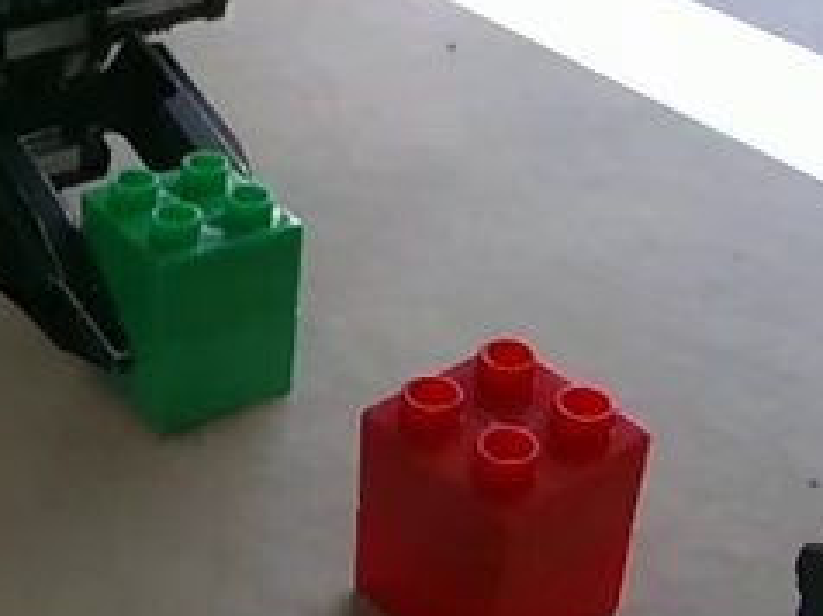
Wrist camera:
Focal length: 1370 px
Q1. Which of the green cube located at [202, 250] or the red cube located at [499, 468] could be slid right, as the camera sees it, without getting any closer to the other?
A) the green cube B) the red cube
A1. B

Q2. Would a robot be mistaken if it reported that the red cube located at [499, 468] appears left of the green cube located at [202, 250] in the camera image?
A) yes B) no
A2. A

